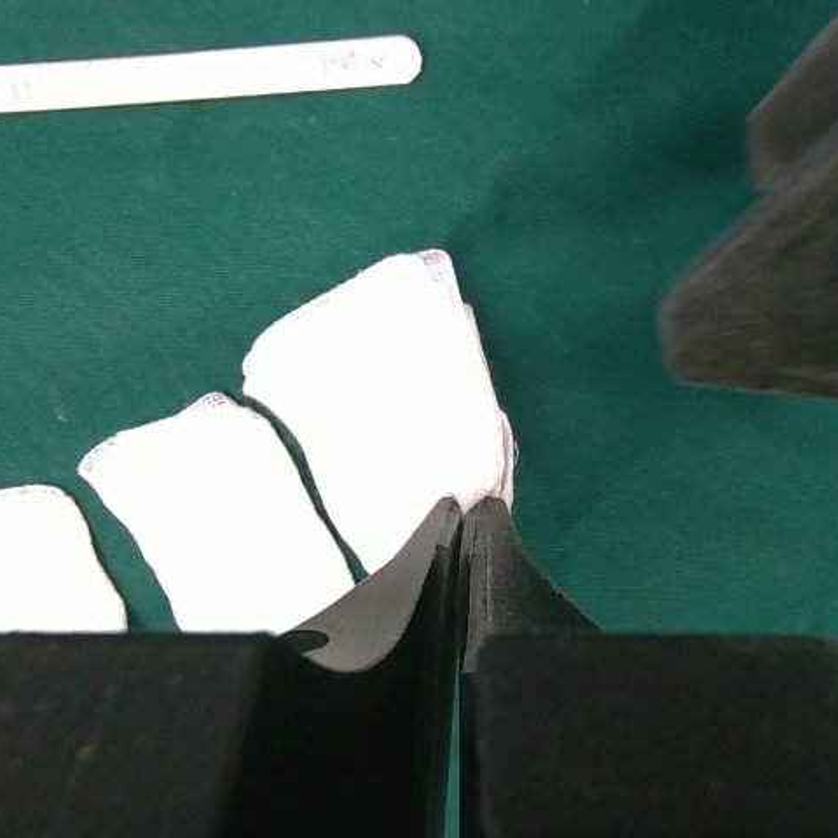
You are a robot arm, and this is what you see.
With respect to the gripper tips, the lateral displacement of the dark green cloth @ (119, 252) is 0.078 meters to the left.
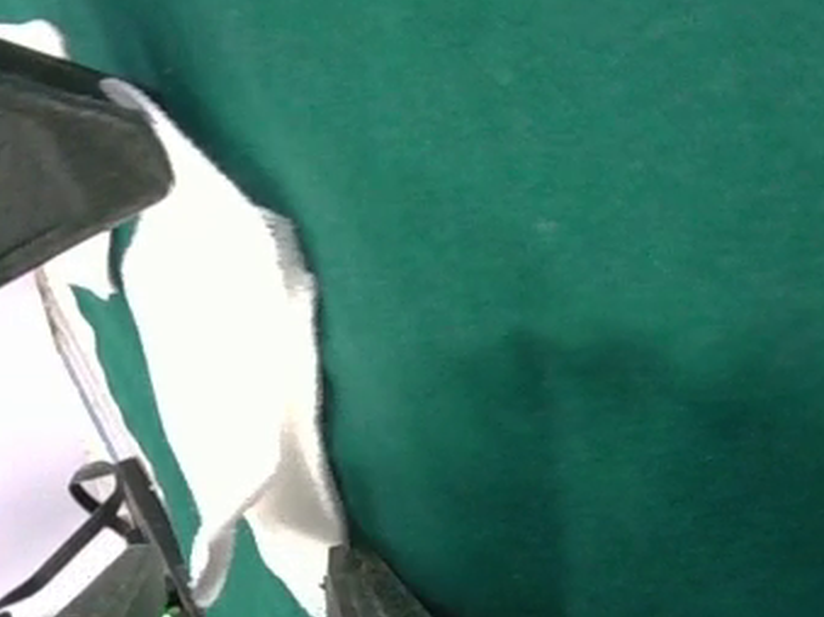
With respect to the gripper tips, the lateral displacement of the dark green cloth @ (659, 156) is 0.029 meters to the right.
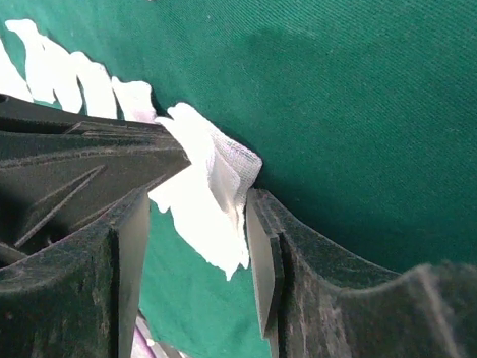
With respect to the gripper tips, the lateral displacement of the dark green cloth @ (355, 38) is 0.038 meters to the right.
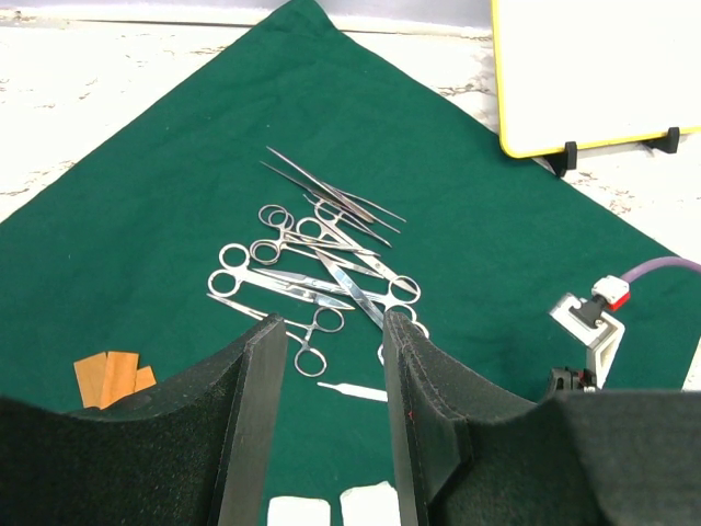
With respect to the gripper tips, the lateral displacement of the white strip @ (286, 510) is 0.046 meters to the left.
